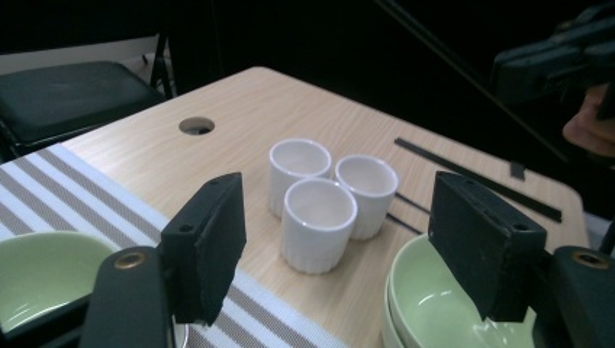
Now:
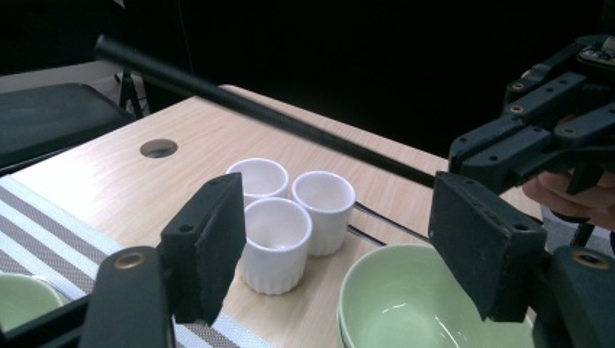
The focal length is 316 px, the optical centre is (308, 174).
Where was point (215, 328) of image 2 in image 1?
[257, 302]
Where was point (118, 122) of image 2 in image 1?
[149, 100]
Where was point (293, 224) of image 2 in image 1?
[337, 205]
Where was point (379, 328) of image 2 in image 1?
[421, 313]
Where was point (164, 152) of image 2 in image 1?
[202, 130]
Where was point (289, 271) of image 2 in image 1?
[331, 252]
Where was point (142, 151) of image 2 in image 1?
[181, 128]
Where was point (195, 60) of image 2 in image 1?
[223, 43]
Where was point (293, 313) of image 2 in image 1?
[332, 293]
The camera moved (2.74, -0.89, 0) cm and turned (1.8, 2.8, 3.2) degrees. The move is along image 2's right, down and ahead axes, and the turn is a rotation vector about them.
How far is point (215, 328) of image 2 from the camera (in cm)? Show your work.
Match in image 1: (257, 302)
Lens distortion: small
With the camera's turn undone = (257, 302) rotated by (-1.8, -2.8, -3.2) degrees = (248, 318)
Disparity in x = 248 − 215 = 33 px
Pixels from centre = 248 − 308 = -60 px
Depth = (focal length × move right − pixels from centre × move ahead) / disparity = (316 × 2.74 − (-60) × 0) / 33 = (865.84 − 0) / 33 = 865.84 / 33 = 26.2 cm
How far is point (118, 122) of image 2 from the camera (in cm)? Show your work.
Match in image 1: (149, 100)
Lens distortion: small
With the camera's turn undone = (149, 100) rotated by (-1.8, -2.8, -3.2) degrees = (127, 118)
Disparity in x = 127 − 118 = 9 px, too small to triangulate
Estimated depth ≈ 92.4 cm
